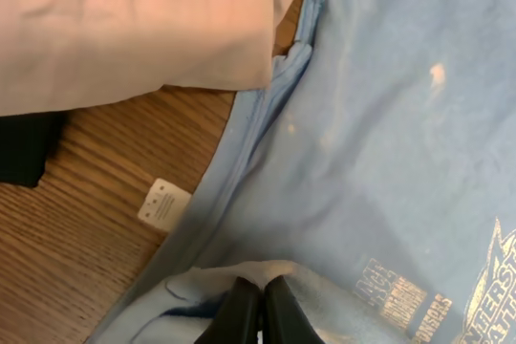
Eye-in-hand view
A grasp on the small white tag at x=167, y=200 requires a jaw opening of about 2.2 cm.
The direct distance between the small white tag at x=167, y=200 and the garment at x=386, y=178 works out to 13.8 cm.
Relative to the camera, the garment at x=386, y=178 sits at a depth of 20.1 cm.
